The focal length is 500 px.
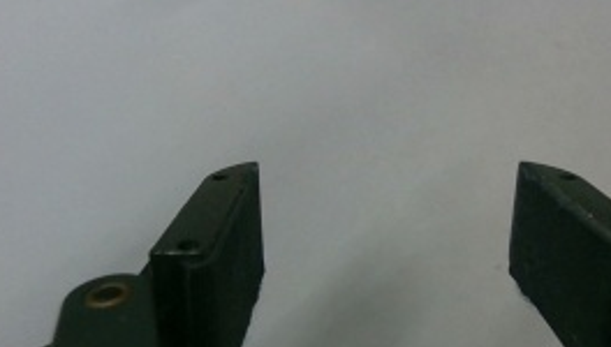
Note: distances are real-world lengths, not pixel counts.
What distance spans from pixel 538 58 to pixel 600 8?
0.132ft

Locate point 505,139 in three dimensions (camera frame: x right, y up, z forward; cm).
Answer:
(6.4, 1.1, 15.7)

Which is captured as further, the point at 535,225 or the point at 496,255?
the point at 496,255

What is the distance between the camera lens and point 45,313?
0.141 meters

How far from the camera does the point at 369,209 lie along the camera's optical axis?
0.148m

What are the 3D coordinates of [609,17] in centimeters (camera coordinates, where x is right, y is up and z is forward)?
(11.7, 6.0, 18.1)

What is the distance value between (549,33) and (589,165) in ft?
0.192

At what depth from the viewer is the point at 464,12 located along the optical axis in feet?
0.619

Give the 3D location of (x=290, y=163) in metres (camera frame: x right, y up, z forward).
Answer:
(-0.004, 0.003, 0.159)

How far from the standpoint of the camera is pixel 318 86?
17.5cm

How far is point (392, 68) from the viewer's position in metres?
0.177

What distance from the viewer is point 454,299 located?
0.131 m

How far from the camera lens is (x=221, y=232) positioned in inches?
3.03

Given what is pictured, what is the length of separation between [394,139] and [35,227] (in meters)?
0.112

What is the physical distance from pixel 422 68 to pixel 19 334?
14.6 cm

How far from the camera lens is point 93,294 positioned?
70 millimetres

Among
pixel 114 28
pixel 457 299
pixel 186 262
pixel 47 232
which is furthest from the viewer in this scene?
pixel 114 28

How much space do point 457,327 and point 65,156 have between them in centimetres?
13.1

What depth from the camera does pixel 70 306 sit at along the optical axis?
2.64 inches

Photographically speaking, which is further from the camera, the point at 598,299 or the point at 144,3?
the point at 144,3

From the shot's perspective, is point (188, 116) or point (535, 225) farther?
point (188, 116)

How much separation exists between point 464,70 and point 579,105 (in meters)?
0.040

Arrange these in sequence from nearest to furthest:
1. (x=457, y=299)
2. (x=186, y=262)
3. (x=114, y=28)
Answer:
(x=186, y=262) < (x=457, y=299) < (x=114, y=28)
